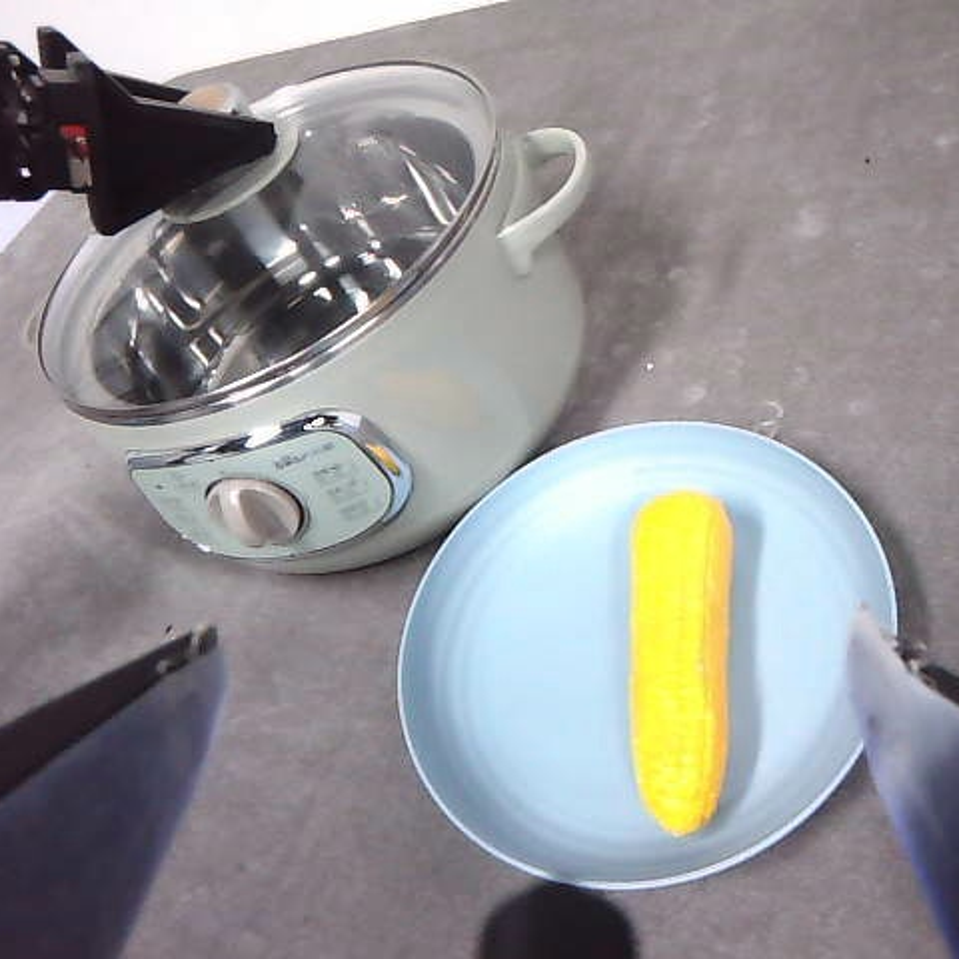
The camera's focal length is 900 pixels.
the corn est. width (centimeters): 3.6
the corn longest dimension (centimeters): 13.1
closer: the corn or the light-blue plate: corn
3D dist the corn @ [682, 662] to the light-blue plate @ [510, 682] (centimeters): 9.0
